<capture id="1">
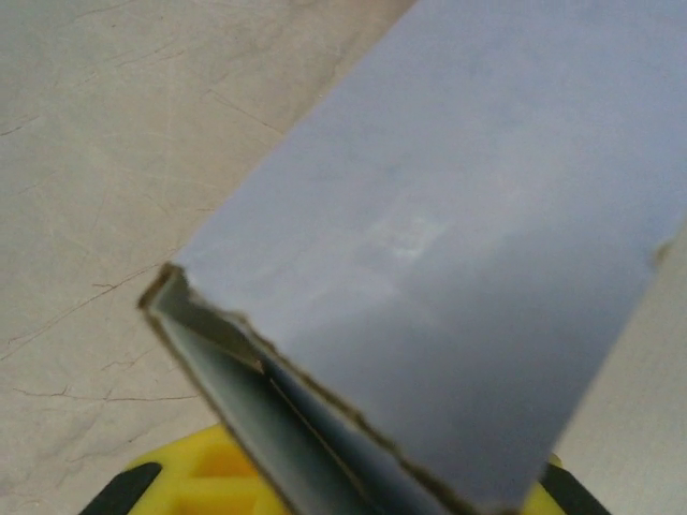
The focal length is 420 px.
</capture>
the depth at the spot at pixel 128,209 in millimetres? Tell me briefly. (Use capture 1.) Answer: 164 millimeters.
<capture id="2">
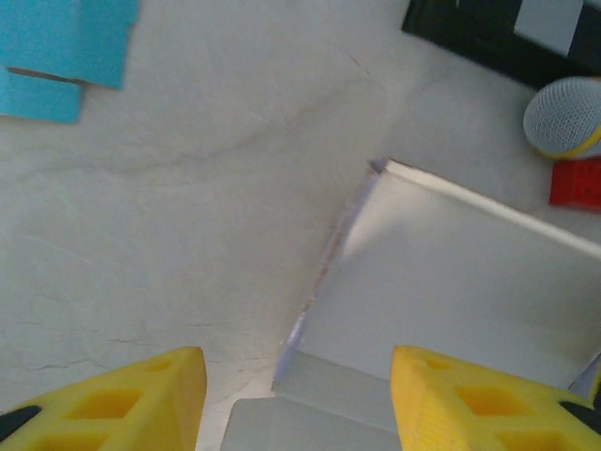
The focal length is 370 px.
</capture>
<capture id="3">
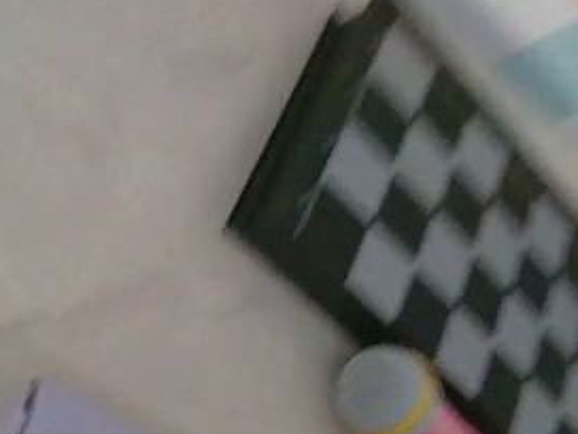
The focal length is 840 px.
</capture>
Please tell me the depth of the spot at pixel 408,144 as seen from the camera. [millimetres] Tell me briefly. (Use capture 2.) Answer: It's roughly 257 millimeters from the lens.
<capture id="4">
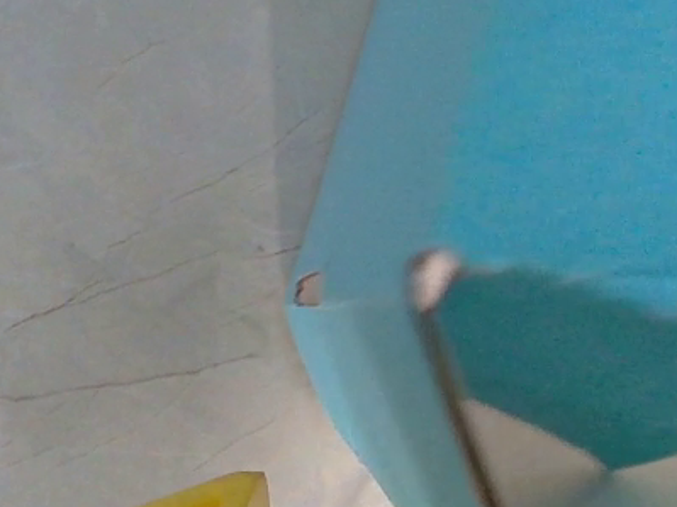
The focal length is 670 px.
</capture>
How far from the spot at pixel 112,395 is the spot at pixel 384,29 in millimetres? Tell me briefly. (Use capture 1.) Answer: Somewhere around 195 millimeters.
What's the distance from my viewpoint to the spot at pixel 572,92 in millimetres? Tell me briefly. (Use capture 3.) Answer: It's about 677 millimeters away.
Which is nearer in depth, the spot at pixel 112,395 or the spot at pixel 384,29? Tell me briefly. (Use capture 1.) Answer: Closer: the spot at pixel 112,395
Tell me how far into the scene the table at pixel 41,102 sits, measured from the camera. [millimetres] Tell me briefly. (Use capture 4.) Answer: It's about 151 millimeters away.
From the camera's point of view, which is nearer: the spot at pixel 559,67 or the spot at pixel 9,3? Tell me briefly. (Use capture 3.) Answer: Should be the spot at pixel 9,3.
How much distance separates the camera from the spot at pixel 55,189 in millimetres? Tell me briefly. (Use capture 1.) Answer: The spot at pixel 55,189 sits about 164 millimeters away.
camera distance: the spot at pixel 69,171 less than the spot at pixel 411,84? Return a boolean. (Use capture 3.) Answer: true
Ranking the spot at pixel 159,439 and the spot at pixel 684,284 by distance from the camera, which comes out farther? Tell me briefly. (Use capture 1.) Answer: The spot at pixel 684,284, I'd say.
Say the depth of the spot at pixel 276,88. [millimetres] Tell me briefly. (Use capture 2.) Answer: 245 millimeters.
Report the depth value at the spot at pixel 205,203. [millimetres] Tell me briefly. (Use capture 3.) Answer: That's 448 millimeters.
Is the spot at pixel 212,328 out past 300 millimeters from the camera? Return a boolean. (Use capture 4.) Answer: false
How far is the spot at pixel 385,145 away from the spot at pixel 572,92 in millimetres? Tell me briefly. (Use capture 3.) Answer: Just about 248 millimeters.
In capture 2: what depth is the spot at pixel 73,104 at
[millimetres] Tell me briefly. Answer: 223 millimeters or so.
